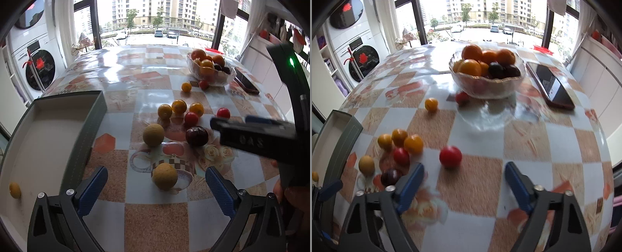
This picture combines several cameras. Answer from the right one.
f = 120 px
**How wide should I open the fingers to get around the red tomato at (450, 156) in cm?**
Approx. 2.3cm.

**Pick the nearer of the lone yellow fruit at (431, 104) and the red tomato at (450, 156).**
The red tomato.

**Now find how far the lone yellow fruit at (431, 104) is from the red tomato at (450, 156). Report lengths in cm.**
Approx. 8.6cm.

